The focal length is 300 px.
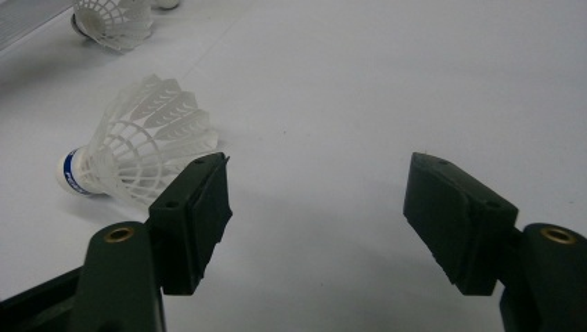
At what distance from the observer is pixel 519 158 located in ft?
0.451

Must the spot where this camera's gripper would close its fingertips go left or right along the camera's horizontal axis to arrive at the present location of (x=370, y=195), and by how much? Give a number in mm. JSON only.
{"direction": "right", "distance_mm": 27}

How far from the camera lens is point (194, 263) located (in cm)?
7.0

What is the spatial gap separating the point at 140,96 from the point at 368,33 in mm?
168

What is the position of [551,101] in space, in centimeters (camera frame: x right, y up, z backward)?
(13.6, 3.4, -15.6)

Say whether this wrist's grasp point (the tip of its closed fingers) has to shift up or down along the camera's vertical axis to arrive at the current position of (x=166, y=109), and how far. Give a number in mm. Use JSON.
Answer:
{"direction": "up", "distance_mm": 35}

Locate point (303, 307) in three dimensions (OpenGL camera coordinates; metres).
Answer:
(0.004, -0.053, -0.112)

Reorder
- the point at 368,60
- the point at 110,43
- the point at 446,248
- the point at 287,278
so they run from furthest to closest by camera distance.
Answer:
the point at 110,43 > the point at 368,60 > the point at 287,278 > the point at 446,248

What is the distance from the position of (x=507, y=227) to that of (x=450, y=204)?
0.014m

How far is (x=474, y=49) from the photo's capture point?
0.631 feet

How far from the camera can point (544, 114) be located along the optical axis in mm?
151

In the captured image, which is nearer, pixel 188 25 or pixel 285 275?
pixel 285 275

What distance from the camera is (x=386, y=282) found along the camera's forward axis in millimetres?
113

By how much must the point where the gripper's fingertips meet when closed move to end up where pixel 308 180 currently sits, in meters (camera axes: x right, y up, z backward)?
(-0.001, 0.002, -0.035)

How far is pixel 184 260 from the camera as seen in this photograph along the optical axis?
6.8 centimetres

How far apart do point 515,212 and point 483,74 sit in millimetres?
141

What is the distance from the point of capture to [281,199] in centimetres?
14.3

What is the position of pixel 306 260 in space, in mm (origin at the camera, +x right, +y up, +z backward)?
(6, -38, -123)

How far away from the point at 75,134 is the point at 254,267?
165 millimetres

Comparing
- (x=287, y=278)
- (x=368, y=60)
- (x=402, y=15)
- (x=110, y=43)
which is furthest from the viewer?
(x=110, y=43)

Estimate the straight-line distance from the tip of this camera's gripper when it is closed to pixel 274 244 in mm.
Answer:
34

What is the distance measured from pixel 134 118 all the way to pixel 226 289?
0.084 m

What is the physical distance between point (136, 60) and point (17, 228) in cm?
15.7

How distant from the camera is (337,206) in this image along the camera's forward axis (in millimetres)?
136

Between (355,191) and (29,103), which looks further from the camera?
(29,103)

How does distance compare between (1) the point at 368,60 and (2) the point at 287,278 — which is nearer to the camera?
(2) the point at 287,278

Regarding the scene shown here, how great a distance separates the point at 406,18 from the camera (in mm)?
228
